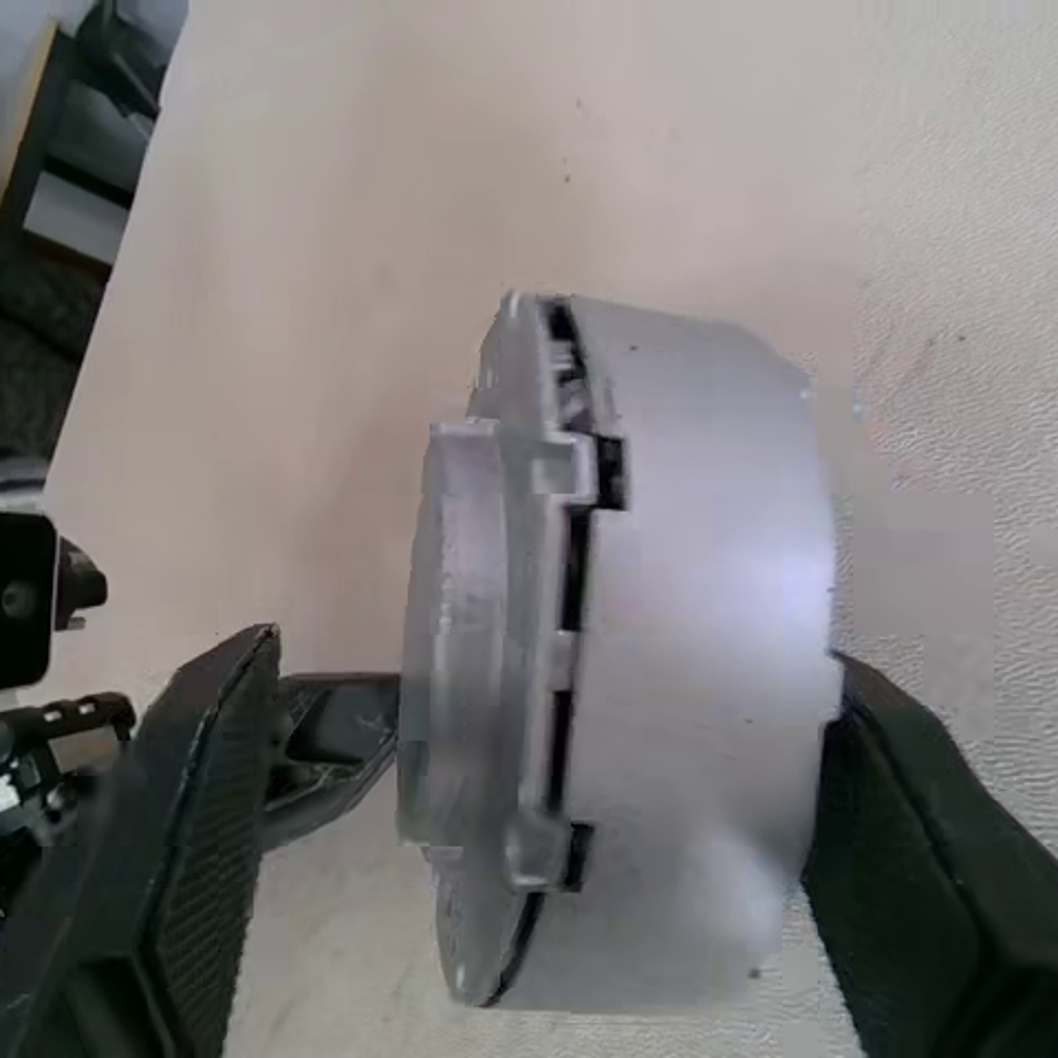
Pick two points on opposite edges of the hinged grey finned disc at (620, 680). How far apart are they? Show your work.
Physical size ≈ 7.2 cm
Endpoints: (603, 1009), (640, 312)
Size in pixels = √((640 - 603)² + (1009 - 312)²) = 698 px
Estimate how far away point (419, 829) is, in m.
0.09
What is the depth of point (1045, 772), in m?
0.10
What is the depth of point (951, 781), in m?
0.07
